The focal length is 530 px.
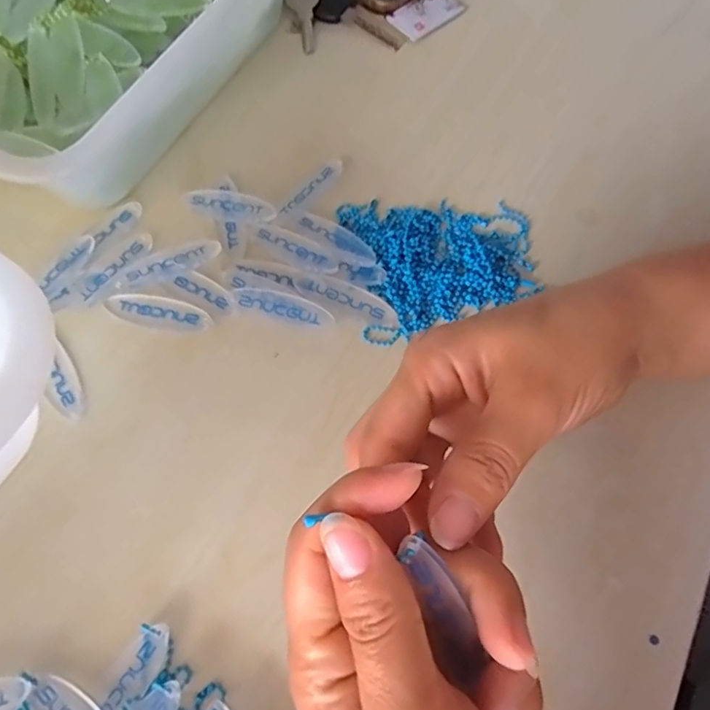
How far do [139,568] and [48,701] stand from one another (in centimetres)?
5.6

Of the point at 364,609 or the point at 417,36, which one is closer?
the point at 364,609

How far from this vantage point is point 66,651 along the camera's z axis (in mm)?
218

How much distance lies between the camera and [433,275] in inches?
11.03

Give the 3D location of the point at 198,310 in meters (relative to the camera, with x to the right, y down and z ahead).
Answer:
(-0.082, -0.023, 0.278)

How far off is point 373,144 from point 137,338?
0.589ft

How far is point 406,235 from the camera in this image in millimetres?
289

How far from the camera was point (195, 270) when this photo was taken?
11.31 inches

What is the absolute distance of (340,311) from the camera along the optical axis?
27.5 centimetres

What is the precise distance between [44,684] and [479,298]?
0.257 meters

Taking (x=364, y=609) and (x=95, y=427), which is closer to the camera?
(x=364, y=609)

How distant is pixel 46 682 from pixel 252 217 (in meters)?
0.233

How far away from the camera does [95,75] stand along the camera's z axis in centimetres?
28.9

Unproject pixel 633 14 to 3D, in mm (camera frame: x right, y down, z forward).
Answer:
(194, -237, 368)

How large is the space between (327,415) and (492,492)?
0.114 metres

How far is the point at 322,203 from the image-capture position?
0.999 feet

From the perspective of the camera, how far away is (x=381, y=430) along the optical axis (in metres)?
0.175

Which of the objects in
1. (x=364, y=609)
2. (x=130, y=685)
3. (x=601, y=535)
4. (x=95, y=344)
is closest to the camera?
(x=364, y=609)

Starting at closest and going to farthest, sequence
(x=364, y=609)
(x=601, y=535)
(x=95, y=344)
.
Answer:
(x=364, y=609), (x=601, y=535), (x=95, y=344)

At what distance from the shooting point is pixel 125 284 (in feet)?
0.920

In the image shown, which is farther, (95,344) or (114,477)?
(95,344)

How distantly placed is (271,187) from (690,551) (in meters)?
0.279

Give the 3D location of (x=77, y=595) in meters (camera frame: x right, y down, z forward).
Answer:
(-0.118, 0.102, 0.225)
